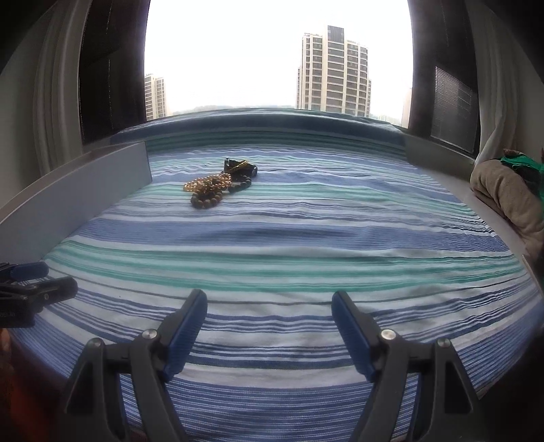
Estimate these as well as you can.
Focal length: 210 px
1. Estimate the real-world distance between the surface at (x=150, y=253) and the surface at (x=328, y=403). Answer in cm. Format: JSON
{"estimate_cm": 23.3}
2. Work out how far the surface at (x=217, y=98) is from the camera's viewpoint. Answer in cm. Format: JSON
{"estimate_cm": 75.7}
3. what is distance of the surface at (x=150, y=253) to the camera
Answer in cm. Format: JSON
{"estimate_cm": 22.0}
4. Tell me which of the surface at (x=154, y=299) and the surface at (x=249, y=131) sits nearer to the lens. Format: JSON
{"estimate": "surface at (x=154, y=299)"}
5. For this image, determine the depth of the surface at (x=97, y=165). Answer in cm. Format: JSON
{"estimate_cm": 27.7}
